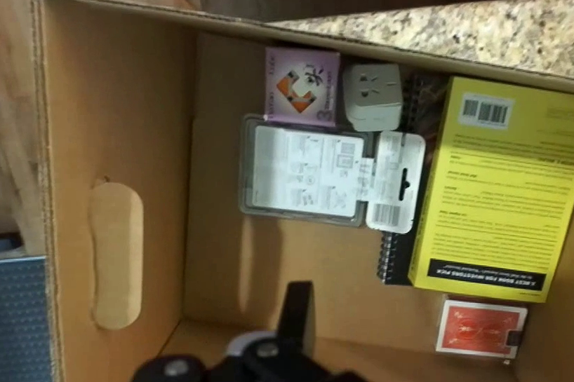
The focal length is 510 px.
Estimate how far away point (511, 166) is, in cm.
48.8
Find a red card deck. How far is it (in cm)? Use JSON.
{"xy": [481, 330], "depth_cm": 57.5}
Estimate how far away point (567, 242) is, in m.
0.515
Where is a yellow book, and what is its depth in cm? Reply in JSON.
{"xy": [505, 189], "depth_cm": 49.5}
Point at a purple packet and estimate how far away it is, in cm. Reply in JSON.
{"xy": [301, 87], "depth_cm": 44.3}
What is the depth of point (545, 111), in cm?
47.1
